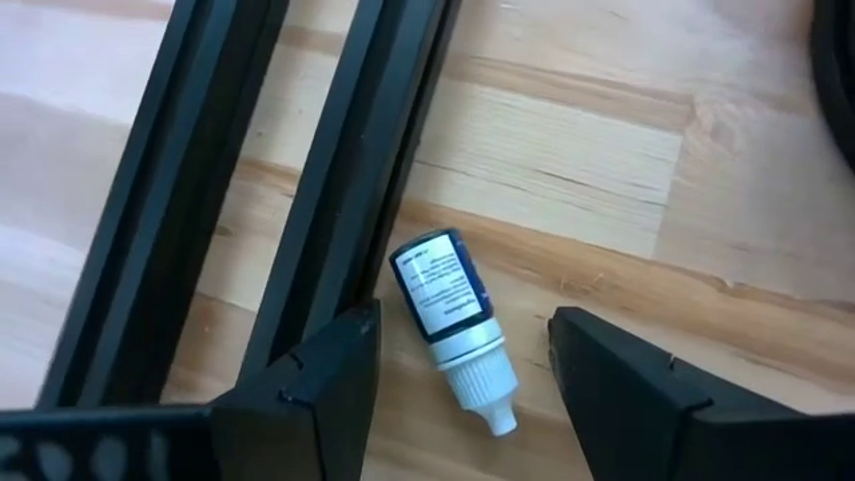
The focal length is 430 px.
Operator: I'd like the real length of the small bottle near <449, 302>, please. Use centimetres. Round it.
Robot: 5 centimeters
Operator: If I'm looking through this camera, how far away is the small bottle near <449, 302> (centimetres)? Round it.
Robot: 10 centimeters
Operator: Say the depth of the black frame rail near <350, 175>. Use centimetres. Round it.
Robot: 11 centimeters
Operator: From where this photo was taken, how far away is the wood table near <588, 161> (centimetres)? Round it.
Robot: 11 centimeters
